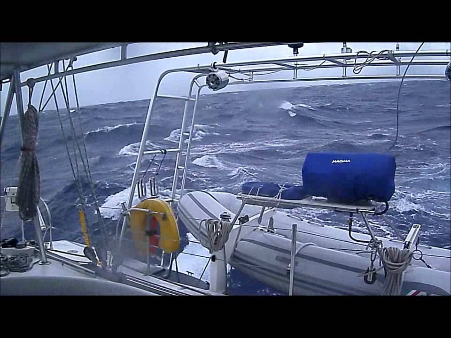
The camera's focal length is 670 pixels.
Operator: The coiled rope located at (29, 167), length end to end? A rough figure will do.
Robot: ~0.7 m.
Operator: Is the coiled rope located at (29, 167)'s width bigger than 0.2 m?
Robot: No.
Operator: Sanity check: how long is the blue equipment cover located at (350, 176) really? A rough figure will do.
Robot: ~0.6 m.
